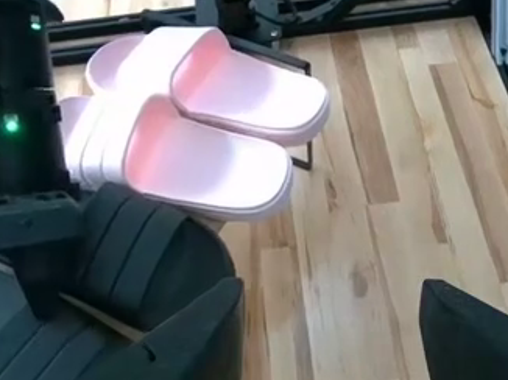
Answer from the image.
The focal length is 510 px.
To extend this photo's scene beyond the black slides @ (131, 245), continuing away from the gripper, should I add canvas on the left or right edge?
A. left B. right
A. left
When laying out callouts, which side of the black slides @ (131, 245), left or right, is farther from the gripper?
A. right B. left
B. left
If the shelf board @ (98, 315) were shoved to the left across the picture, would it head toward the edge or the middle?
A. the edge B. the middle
A. the edge
